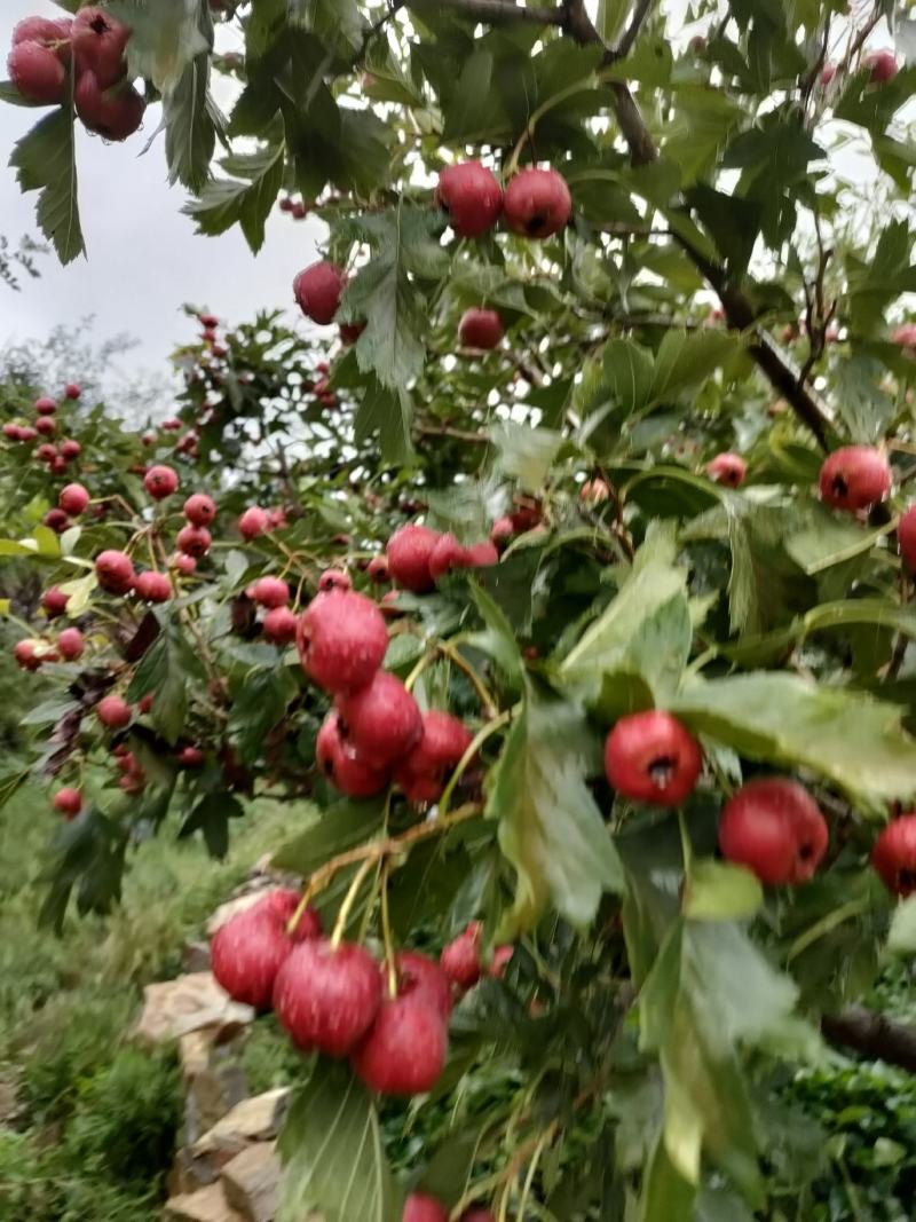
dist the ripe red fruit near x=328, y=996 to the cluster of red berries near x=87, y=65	10.5 inches
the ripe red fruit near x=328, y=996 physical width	0.9 inches
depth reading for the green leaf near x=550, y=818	10.6 inches
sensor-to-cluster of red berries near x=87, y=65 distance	14.6 inches
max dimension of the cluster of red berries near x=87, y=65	1.8 inches
